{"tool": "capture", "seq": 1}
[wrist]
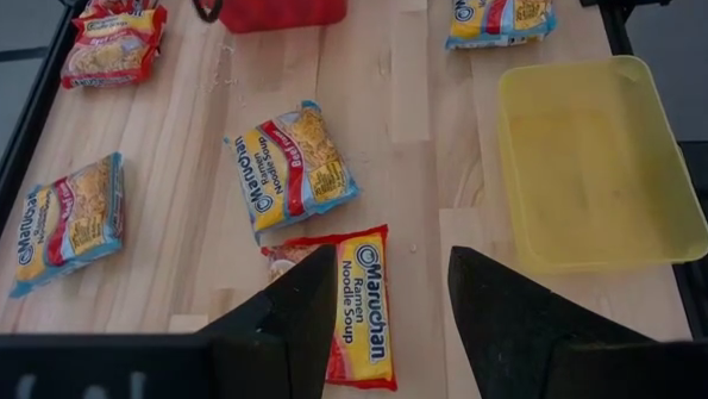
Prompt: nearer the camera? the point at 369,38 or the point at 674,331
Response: point at 674,331

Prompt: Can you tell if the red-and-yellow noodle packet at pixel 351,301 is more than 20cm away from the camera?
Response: Yes.

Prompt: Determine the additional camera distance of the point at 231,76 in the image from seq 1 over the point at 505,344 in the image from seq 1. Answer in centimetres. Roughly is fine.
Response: 43

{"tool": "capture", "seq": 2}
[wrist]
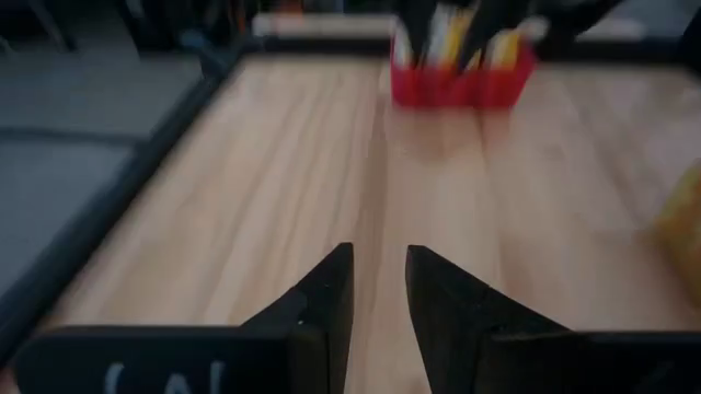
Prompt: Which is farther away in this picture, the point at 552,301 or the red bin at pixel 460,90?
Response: red bin at pixel 460,90

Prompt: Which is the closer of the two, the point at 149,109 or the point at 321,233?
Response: point at 321,233

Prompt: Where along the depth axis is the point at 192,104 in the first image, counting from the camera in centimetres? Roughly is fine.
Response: 50

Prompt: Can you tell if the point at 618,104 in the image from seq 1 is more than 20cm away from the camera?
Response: Yes.

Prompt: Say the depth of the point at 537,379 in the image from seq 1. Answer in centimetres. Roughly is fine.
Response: 6

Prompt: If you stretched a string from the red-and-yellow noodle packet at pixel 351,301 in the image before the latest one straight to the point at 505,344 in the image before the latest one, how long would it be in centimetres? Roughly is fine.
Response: 27

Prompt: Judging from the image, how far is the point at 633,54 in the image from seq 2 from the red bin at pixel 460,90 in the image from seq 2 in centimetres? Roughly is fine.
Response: 34

